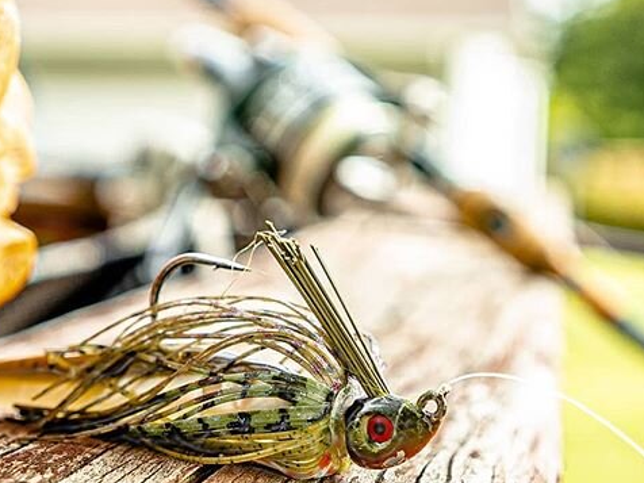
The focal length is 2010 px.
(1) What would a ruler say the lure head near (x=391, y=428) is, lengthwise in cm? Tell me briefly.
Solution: Approximately 1.9cm.
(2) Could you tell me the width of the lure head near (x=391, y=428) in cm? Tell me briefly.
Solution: Around 1.2cm, I'd say.
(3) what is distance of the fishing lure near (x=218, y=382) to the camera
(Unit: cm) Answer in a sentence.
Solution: It's roughly 38.3cm from the lens.
